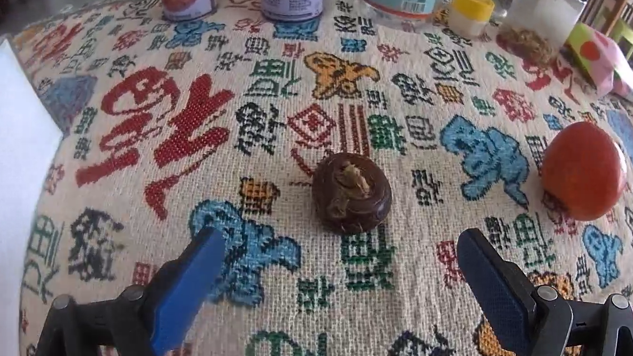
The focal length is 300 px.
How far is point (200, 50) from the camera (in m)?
0.228
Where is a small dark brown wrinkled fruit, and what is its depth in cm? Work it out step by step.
Position in the image: (349, 188)
Edges: (351, 153), (351, 234)
Apparent size = 234 - 153 = 81 px
Physical size ≈ 4.2 cm
Distance = focal length * physical size / apparent size = 300 * 4.2 / 81 = 15.6 cm
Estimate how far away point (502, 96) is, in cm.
23.6
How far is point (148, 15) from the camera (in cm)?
26.4
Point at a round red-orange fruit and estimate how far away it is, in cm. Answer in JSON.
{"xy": [583, 170], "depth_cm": 13.4}
